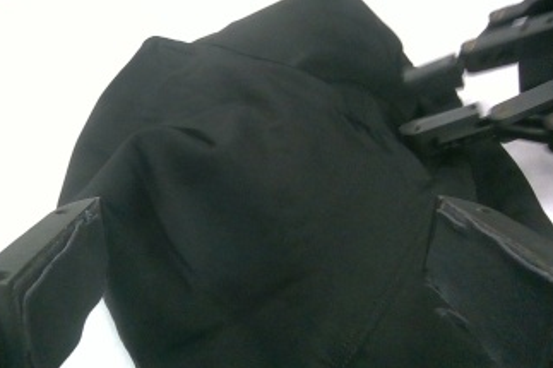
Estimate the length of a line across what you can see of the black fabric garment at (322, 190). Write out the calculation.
Physical size ~ 24.3 cm
Opposite edges: (62, 192), (531, 190)
Size in pixels = sqrt((531 - 62)**2 + (192 - 190)**2) = 469 px
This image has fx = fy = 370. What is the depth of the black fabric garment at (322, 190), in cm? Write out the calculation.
Distance = focal length * physical size / size in pixels = 370 * 24.3 / 469 = 19.2 cm
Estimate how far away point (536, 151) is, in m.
0.227
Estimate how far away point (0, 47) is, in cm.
26.6
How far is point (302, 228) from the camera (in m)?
0.175
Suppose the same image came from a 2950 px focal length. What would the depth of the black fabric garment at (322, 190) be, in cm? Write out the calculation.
Distance = focal length * physical size / size in pixels = 2950 * 24.3 / 469 = 152.8 cm
